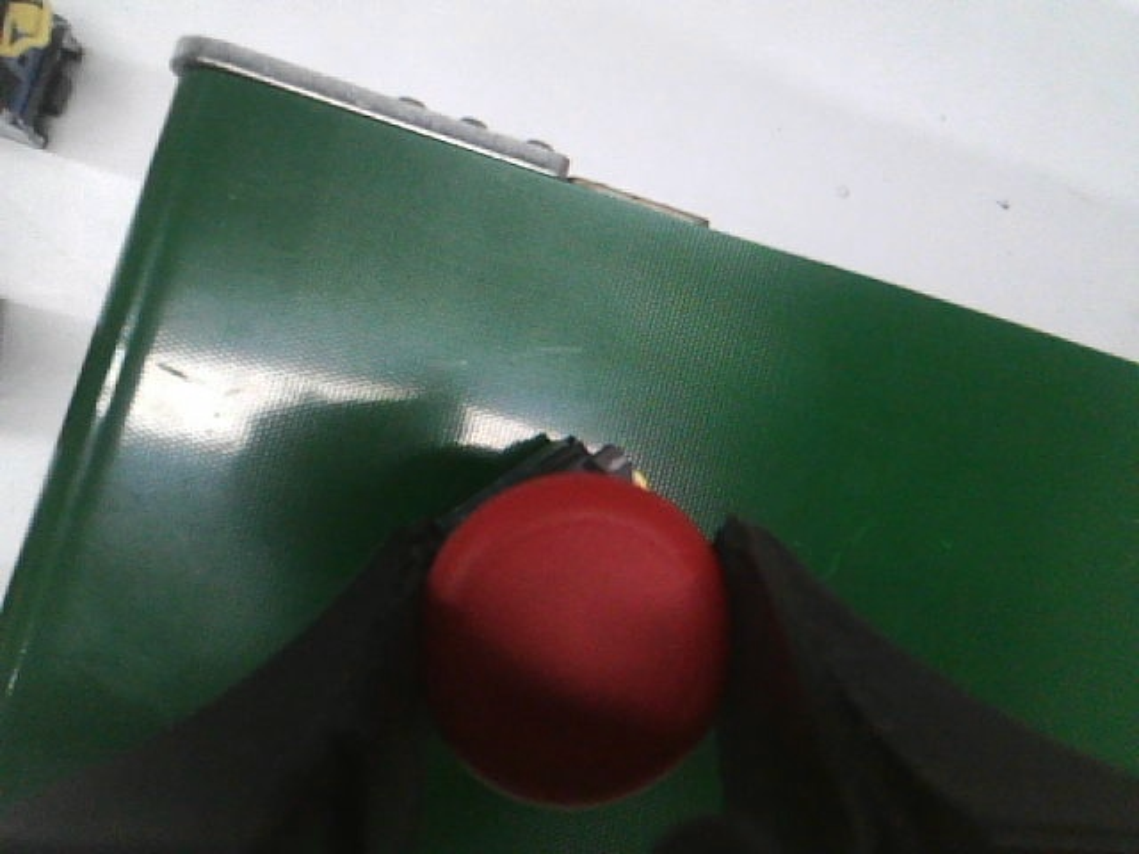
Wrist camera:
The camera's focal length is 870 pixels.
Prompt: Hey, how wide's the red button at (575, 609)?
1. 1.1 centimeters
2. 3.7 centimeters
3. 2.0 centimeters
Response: 2.

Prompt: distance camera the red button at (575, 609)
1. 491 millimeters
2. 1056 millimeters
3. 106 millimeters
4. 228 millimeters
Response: 3.

